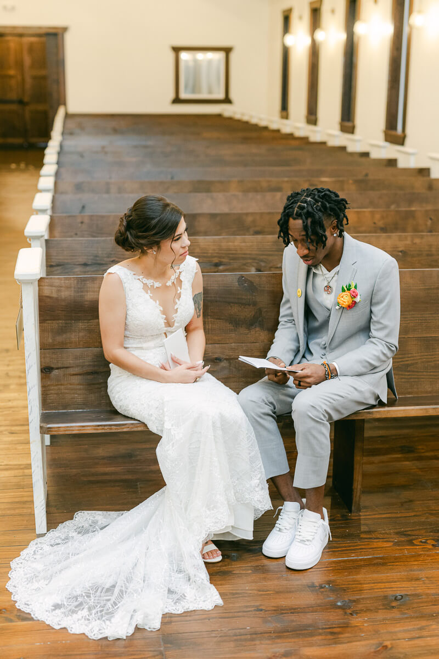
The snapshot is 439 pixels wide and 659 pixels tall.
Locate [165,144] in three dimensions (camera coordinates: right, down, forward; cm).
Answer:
(-54, -186, 735)

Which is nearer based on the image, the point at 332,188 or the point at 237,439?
the point at 237,439

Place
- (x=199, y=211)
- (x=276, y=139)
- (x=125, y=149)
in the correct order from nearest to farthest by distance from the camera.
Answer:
(x=199, y=211) < (x=125, y=149) < (x=276, y=139)

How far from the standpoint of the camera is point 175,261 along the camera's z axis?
7.96 feet

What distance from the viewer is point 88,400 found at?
2.62 metres

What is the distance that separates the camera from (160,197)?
7.72 feet

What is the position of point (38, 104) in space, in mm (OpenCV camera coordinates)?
(-3815, -4742, 15469)

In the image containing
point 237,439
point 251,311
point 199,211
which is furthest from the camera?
point 199,211

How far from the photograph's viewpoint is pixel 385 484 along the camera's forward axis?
9.33ft

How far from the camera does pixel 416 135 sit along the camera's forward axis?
660 cm

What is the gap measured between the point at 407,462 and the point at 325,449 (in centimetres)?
87

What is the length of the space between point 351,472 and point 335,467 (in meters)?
0.19

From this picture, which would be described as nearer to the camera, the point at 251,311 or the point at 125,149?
the point at 251,311

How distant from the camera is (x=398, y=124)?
23.7ft

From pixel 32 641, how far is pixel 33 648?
0.09 ft

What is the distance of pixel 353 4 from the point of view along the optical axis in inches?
343

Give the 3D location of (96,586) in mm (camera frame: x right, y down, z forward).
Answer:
(-352, 735, 2102)

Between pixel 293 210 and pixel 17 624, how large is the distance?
1.45 m

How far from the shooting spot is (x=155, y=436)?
3.32 metres

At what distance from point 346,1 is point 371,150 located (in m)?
2.50

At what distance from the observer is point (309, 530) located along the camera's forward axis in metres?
2.33

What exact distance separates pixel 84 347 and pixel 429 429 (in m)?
1.68

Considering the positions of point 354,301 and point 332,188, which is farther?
point 332,188
